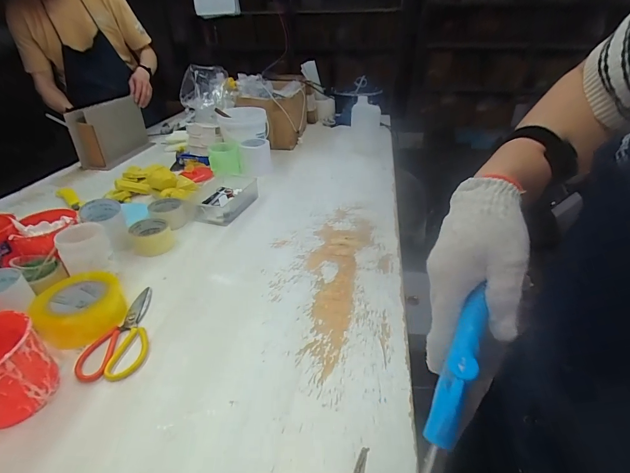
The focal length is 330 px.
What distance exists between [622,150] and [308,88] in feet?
5.302

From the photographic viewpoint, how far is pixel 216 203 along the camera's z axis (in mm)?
987

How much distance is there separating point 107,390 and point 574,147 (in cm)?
65.4

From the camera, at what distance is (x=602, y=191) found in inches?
13.07

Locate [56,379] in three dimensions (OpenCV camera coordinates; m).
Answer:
(-0.376, 0.208, 0.486)

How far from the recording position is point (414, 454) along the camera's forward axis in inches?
16.39

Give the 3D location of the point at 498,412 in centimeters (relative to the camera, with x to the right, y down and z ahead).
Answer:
(19.7, 18.8, 35.7)

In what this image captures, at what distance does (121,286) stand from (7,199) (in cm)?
67.6

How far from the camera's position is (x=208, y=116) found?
1.361 meters

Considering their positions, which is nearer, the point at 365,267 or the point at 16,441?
the point at 16,441

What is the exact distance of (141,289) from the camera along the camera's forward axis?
0.665 metres

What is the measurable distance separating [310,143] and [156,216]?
2.726 feet

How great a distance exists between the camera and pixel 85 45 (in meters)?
1.369

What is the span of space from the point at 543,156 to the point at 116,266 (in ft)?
2.494

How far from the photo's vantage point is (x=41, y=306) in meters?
0.566

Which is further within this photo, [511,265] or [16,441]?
[16,441]

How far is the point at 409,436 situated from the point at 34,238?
0.751m

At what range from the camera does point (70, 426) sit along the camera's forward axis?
17.49 inches

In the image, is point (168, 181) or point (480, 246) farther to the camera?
point (168, 181)

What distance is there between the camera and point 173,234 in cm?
82.8

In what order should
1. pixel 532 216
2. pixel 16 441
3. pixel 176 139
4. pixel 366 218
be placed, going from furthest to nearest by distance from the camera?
pixel 176 139 → pixel 366 218 → pixel 16 441 → pixel 532 216

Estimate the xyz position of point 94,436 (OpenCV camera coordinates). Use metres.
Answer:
(-0.288, 0.261, 0.435)

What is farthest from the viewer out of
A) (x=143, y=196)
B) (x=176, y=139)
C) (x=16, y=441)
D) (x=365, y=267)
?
(x=176, y=139)
